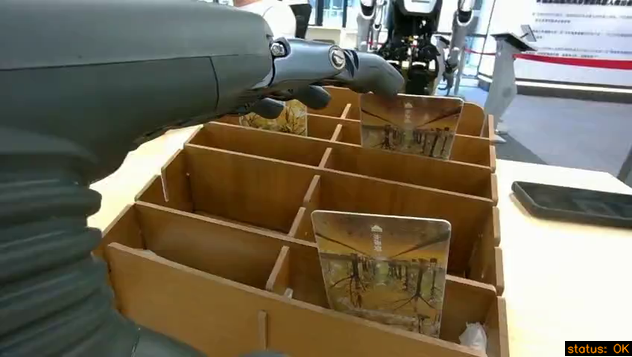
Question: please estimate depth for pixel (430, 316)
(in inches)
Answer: 5.6

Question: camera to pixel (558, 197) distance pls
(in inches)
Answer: 14.7

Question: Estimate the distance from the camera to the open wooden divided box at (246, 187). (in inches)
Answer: 8.2

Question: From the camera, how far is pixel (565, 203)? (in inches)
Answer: 14.2

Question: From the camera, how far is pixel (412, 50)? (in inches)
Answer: 82.8

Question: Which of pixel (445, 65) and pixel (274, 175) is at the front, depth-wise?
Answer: pixel (274, 175)

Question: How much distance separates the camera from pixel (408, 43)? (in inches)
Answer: 82.3

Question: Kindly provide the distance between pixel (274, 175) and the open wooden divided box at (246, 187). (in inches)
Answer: 0.9

